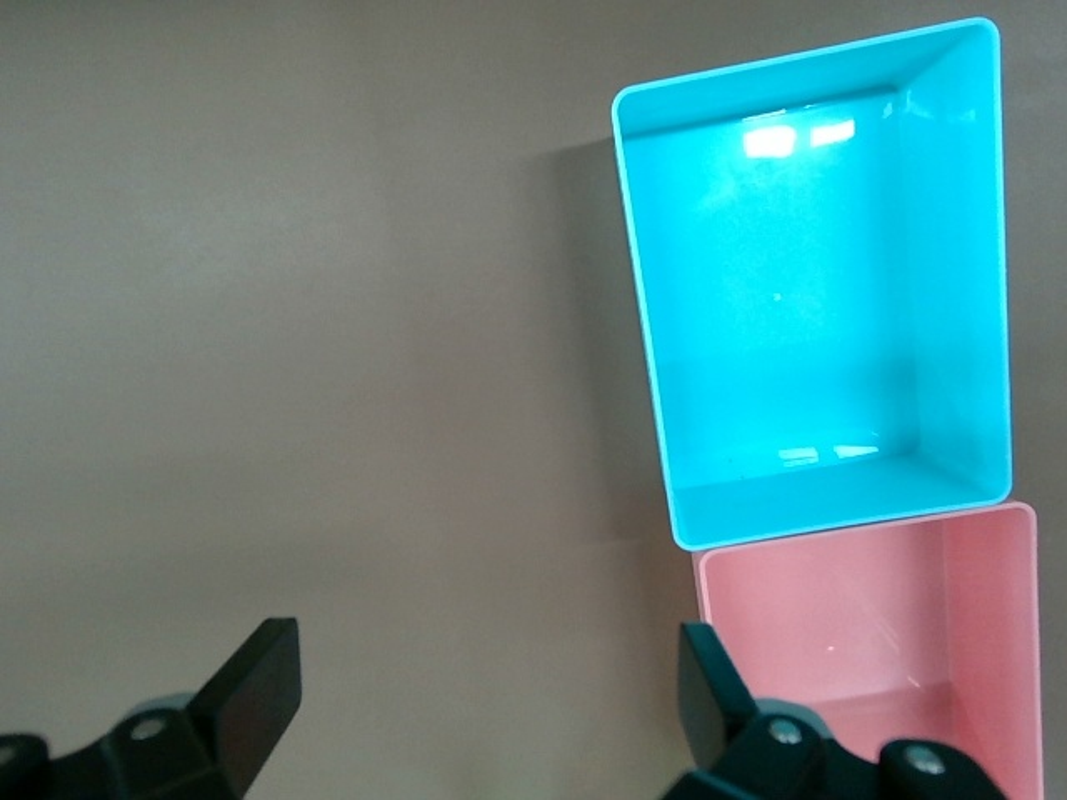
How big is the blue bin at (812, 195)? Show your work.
True size ≈ 31.8 cm
Edges: (801, 53), (870, 521)
Size in the image = √((870 − 801)² + (521 − 53)²) = 473 px
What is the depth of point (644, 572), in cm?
57.4
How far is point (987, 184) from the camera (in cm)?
41.9
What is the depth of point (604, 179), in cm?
51.1
